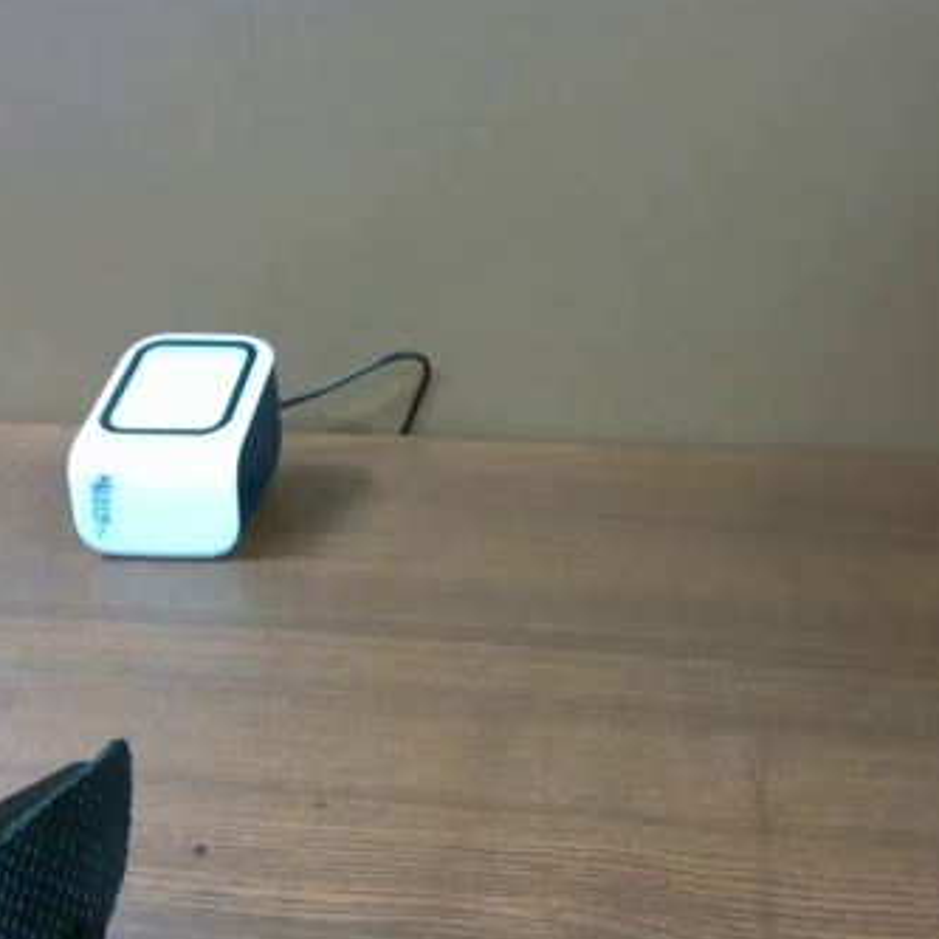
How far in front of the end effector tip, along its axis, is the white barcode scanner at column 176, row 444? A rough figure will do. Don't use digits.
thirty-six centimetres
is the white barcode scanner at column 176, row 444 left of the jaws
Reply YES or NO.
YES
